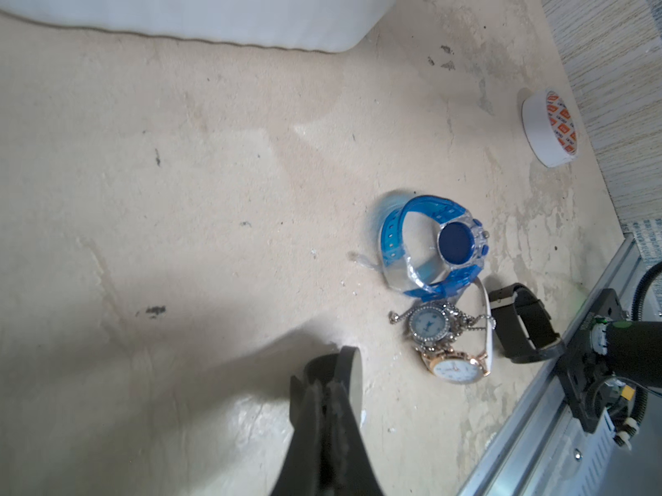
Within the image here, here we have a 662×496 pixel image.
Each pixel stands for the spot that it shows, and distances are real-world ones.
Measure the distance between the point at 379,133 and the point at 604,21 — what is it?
1.703ft

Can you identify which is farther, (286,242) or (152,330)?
(286,242)

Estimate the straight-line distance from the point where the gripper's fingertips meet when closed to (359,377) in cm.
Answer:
3.7

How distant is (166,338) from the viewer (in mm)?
117

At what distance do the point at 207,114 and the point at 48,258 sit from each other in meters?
0.09

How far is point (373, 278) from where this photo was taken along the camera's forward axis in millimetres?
179

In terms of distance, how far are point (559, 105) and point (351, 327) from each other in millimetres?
393

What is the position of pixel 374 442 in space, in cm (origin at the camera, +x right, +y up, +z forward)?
(2.4, -10.3, 16.1)

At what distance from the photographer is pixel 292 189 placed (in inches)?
6.26

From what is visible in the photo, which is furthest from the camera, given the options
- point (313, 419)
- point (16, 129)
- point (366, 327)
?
point (366, 327)

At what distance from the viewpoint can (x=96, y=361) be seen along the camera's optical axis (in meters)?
0.10

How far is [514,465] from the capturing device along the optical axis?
220 mm

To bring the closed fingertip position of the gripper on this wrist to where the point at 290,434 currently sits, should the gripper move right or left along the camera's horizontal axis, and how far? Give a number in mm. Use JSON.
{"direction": "left", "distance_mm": 18}

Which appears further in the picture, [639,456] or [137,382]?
[639,456]

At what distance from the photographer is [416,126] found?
9.00 inches

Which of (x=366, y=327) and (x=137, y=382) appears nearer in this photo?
(x=137, y=382)

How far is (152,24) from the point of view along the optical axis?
0.400ft

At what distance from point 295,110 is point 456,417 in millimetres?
221

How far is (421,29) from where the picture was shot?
0.26 metres

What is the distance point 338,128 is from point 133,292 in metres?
0.14

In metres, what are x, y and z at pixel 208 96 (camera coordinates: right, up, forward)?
(-0.064, 0.074, 0.143)

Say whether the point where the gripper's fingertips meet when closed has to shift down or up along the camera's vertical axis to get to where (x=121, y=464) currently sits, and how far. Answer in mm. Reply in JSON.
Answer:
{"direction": "down", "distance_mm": 28}

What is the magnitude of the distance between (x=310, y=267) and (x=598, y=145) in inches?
23.80

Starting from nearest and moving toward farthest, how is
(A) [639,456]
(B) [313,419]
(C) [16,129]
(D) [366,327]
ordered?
(B) [313,419] < (C) [16,129] < (D) [366,327] < (A) [639,456]

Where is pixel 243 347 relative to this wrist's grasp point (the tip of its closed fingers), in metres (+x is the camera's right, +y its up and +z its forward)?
(-0.040, 0.004, 0.036)

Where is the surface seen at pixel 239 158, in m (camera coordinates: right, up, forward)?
(-0.049, 0.045, 0.146)

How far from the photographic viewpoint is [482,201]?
261 millimetres
